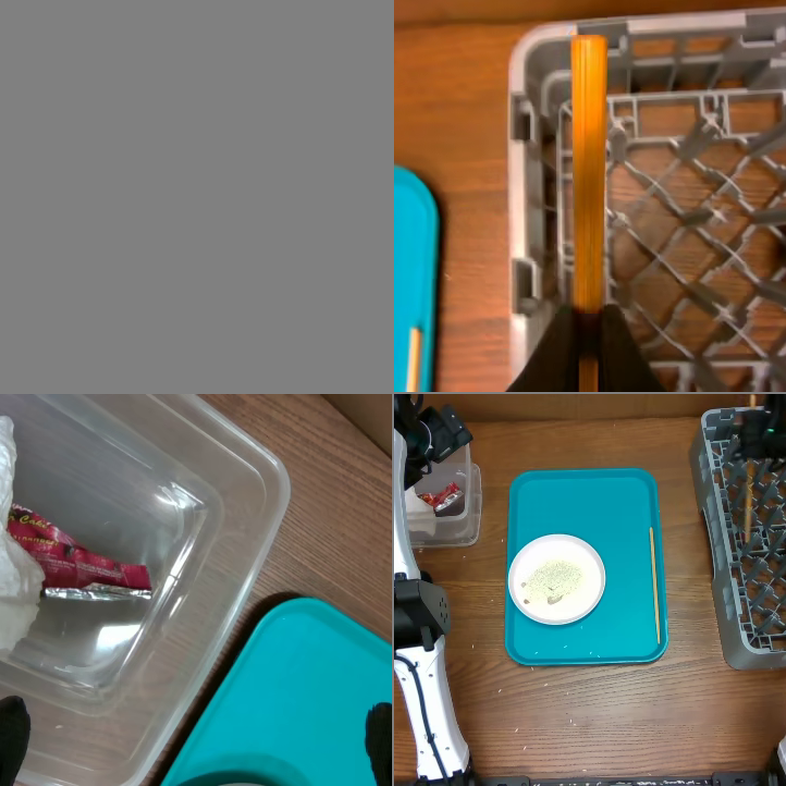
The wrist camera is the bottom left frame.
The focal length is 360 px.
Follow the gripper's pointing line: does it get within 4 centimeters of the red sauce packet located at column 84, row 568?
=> no
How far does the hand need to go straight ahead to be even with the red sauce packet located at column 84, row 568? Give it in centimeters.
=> The approach-axis offset between the TCP and the red sauce packet located at column 84, row 568 is 13.2 centimeters.
